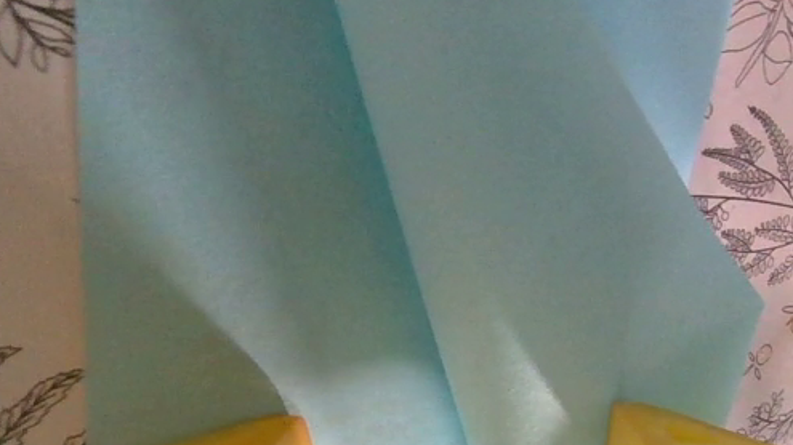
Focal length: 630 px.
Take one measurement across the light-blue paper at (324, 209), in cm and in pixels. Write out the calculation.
Physical span ≈ 8.6 cm
Endpoints: (85, 213), (691, 204)
Span in pixels = √((691 − 85)² + (213 − 204)²) = 606 px
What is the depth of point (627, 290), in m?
0.101
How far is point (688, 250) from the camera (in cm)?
10.3
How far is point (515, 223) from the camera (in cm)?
9.2
